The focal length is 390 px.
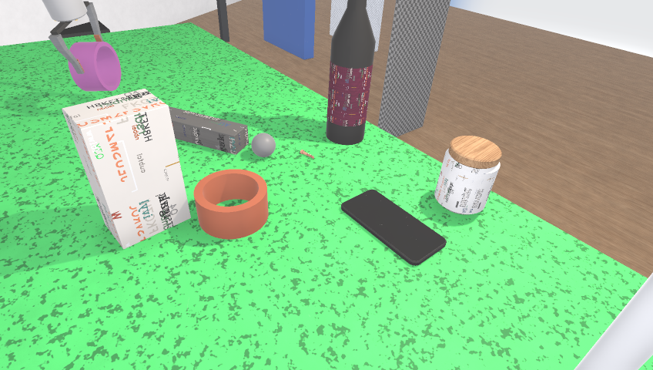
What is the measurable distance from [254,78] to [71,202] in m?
0.551

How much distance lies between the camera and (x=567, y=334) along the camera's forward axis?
43.9cm

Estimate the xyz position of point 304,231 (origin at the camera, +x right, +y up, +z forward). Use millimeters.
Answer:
(-31, -66, 551)

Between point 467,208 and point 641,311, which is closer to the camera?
point 641,311

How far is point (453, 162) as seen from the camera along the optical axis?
0.564m

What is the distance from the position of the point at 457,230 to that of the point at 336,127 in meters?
0.295

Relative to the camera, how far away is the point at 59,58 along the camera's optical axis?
3.408ft

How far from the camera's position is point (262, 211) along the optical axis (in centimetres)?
54.2

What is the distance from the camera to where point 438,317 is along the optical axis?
448 millimetres

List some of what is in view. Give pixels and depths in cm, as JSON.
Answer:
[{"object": "ball", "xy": [263, 145], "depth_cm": 67.2}, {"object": "phone", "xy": [394, 227], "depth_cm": 55.7}, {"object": "box", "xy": [131, 163], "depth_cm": 45.9}]

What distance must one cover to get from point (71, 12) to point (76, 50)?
7.6cm

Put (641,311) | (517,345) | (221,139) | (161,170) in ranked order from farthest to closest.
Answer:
1. (221,139)
2. (161,170)
3. (517,345)
4. (641,311)

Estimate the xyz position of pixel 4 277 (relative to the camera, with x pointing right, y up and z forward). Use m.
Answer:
(-0.380, -0.109, 0.461)

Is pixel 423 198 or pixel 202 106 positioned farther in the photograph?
pixel 202 106

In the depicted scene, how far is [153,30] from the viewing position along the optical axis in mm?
1283

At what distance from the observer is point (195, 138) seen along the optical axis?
716mm

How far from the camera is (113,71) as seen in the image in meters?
0.797

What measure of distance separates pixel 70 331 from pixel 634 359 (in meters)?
0.481
